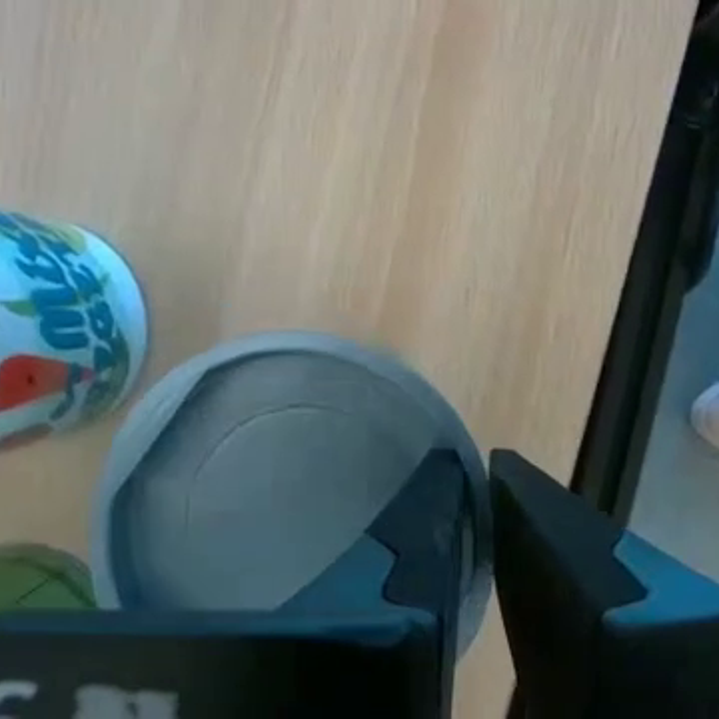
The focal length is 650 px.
- If this photo were mirrored horizontally, which would appear on the left, the white printed can at (0, 340) or the grey-topped can at (270, 472)?
- the grey-topped can
- If this image were displayed mirrored, would the white printed can at (0, 340) show up on the right or left half?
- right
- If you crop this photo a little at a time from the top edge, which of the grey-topped can at (270, 472) or the white printed can at (0, 340) gets cut off first?
- the white printed can
